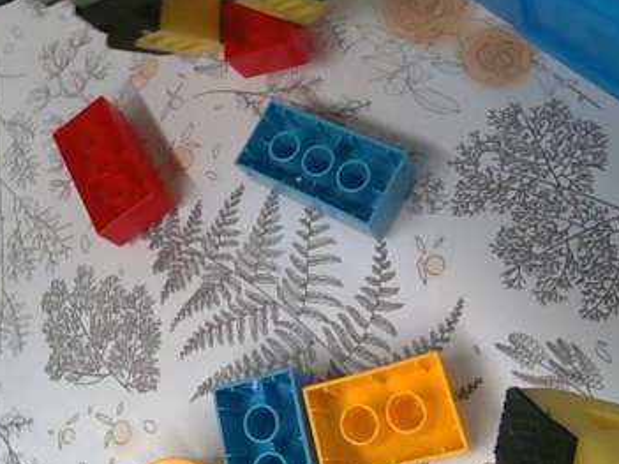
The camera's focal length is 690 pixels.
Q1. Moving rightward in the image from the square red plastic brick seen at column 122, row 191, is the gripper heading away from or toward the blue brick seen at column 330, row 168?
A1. toward

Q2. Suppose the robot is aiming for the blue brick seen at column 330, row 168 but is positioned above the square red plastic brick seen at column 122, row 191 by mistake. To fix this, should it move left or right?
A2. right

